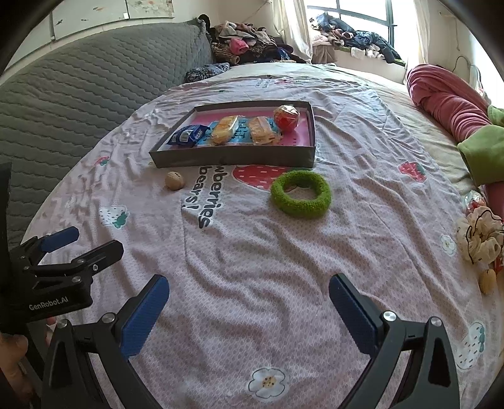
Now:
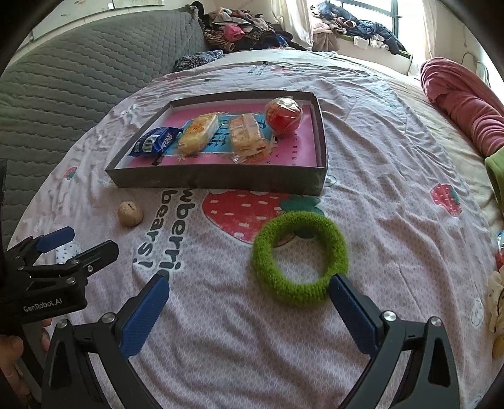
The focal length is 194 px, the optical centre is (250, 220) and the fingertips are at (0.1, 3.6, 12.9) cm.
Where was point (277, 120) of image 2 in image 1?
[282, 121]
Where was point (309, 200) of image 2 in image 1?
[305, 169]
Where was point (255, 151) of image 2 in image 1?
[268, 140]
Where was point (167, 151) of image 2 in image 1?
[199, 142]
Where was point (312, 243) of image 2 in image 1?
[308, 190]
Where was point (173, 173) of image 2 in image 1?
[210, 153]
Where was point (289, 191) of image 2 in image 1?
[291, 165]
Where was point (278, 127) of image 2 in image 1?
[283, 126]
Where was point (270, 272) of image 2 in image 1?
[283, 195]
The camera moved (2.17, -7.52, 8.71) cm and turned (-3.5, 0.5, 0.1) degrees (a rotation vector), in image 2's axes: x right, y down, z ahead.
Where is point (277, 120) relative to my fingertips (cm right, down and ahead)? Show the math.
Same point in image 1: (282, 121)
Lens distortion: too large to triangulate
Estimated depth ≈ 22.4 cm
Right of the camera ≈ 3.4 cm
Down from the camera ≈ -12.7 cm
Offset = (right, down, depth) - fingertips = (3.4, -12.7, 22.4) - (0.1, 3.6, 12.9) = (3.3, -16.3, 9.5) cm
If I closed now, would that point be between the fingertips? no
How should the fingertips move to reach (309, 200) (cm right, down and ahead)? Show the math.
Same point in image 1: (305, 169)
Lens distortion: too large to triangulate
Estimated depth ≈ 18.9 cm
Right of the camera ≈ 6.0 cm
Down from the camera ≈ -2.0 cm
Offset = (right, down, depth) - fingertips = (6.0, -2.0, 18.9) - (0.1, 3.6, 12.9) = (5.9, -5.6, 6.0) cm
If I closed now, would that point be between the fingertips? no
